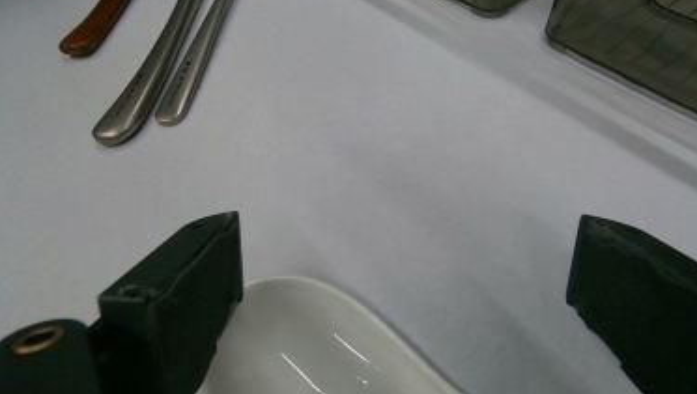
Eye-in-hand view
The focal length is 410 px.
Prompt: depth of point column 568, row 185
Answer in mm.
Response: 139 millimetres.

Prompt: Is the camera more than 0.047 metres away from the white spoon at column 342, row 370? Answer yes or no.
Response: Yes.

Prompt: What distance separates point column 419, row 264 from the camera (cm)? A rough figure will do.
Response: 13 centimetres.

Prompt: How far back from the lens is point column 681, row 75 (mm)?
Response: 143 millimetres.

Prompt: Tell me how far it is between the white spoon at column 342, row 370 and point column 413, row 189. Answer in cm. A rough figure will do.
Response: 7 centimetres.

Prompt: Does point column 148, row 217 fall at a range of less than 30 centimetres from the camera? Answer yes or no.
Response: Yes.

